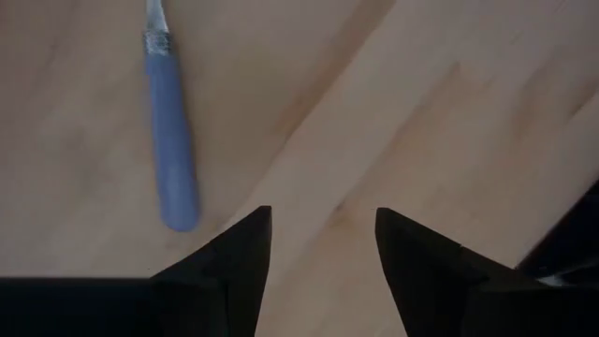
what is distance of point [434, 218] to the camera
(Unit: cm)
19.6 centimetres.
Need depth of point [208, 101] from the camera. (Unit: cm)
14.5 centimetres.
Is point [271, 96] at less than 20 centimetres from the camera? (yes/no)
Yes.
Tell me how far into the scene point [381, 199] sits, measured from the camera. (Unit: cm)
18.3 centimetres.
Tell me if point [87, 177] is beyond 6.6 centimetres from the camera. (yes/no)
Yes.
